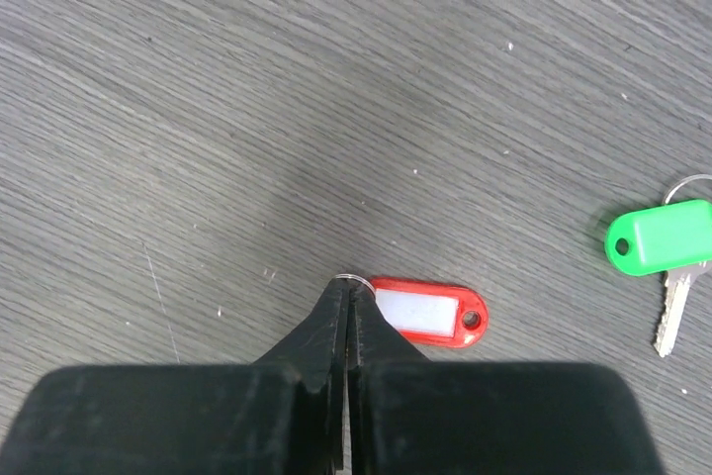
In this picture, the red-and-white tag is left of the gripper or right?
right

